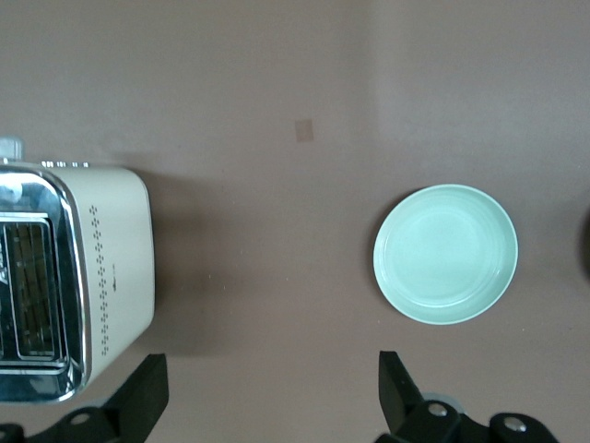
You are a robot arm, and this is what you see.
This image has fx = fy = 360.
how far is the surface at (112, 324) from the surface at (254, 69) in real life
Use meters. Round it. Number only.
0.37

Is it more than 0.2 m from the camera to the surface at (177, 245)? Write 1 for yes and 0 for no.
1

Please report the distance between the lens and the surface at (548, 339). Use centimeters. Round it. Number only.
53

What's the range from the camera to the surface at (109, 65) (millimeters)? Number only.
488

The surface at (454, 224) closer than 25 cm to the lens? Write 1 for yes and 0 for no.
0

